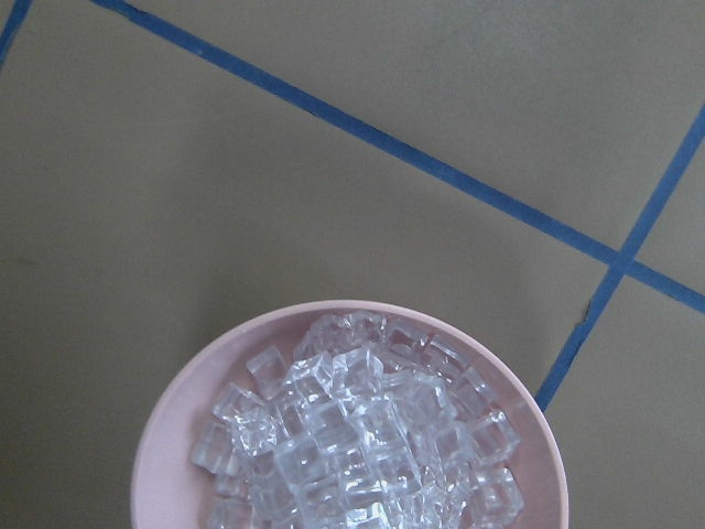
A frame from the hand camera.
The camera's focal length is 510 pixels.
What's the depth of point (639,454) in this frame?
Depth: 32.5cm.
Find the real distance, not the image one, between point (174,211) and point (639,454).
About 33.5cm.
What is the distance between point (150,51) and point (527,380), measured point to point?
I get 31.3cm.
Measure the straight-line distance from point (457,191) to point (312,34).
That's roughly 13.0cm.
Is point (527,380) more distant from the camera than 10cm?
Yes.
